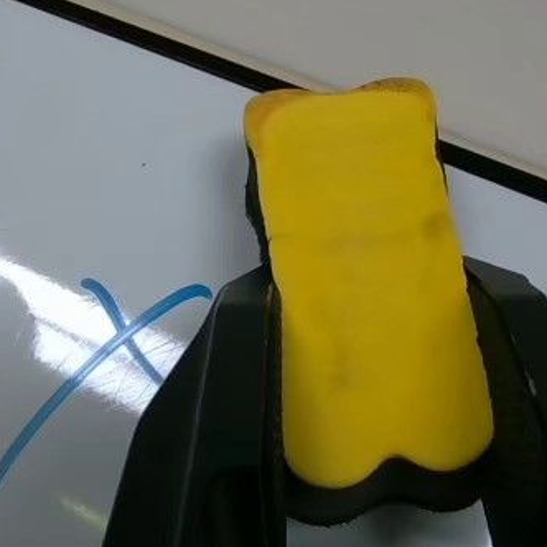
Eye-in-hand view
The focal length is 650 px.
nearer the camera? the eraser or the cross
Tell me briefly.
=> Depth-wise, of the eraser and the cross, the nearer is the eraser.
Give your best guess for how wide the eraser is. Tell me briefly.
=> The eraser measures 2.6 centimetres across.
